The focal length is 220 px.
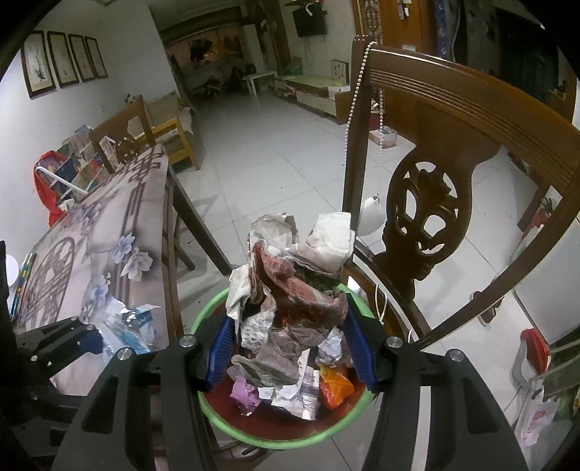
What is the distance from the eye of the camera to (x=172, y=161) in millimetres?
1866

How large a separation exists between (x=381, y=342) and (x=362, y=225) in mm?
504

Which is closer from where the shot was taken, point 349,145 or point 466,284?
point 349,145

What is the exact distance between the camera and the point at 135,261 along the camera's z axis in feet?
0.90

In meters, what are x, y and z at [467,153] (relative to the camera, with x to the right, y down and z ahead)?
(0.232, -0.118, 0.204)

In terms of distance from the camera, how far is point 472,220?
3.512 feet

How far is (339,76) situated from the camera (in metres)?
2.09

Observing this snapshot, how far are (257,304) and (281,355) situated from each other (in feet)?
0.10

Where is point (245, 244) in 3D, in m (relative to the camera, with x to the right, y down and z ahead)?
(-0.254, -0.001, 1.259)

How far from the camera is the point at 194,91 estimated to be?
3971 mm

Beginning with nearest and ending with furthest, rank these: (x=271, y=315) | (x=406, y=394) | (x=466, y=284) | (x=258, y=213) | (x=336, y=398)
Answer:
(x=406, y=394) → (x=271, y=315) → (x=336, y=398) → (x=466, y=284) → (x=258, y=213)

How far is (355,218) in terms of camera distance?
51.4cm

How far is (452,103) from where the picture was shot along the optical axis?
0.18 metres

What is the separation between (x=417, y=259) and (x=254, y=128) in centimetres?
255.3

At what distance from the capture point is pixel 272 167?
173.1 centimetres

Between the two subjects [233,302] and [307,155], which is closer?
[233,302]

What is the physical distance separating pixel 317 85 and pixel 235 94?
296.3 centimetres
